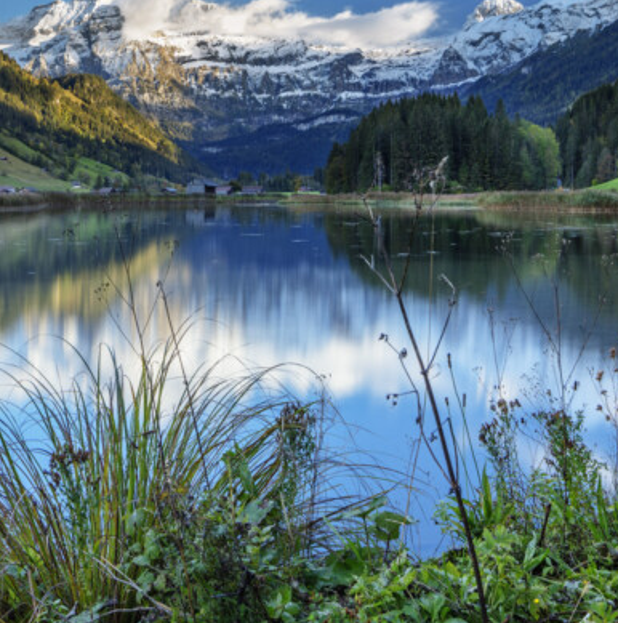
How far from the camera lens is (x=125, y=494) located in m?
3.47

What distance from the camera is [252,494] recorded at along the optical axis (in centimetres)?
333

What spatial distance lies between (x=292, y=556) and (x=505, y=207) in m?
62.5

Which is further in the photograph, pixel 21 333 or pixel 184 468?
pixel 21 333

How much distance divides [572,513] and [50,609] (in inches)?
100

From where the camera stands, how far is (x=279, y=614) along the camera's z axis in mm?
2683

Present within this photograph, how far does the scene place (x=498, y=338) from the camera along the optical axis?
10712mm

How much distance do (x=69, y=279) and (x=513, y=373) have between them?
12.5 m

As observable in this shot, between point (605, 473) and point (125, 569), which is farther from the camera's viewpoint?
point (605, 473)

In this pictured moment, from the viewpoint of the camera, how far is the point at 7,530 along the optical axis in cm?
337

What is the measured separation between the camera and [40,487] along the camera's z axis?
348 cm

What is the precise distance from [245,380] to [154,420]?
1.29 m

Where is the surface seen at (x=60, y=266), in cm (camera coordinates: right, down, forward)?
(-727, -127, 2063)

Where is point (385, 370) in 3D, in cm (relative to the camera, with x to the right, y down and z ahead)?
(96, 78, 921)

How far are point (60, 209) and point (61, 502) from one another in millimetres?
79798

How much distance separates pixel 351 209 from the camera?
72016mm

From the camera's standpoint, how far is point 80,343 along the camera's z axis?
33.8 feet

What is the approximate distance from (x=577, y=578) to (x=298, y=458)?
4.18 ft

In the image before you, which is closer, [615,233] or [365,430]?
[365,430]

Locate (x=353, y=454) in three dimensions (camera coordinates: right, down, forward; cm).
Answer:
(35, 117, 580)

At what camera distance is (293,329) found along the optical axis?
1192cm

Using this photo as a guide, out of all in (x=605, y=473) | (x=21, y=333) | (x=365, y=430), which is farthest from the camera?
(x=21, y=333)

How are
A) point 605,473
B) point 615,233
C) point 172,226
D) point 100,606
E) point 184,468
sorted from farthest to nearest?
point 172,226, point 615,233, point 605,473, point 184,468, point 100,606
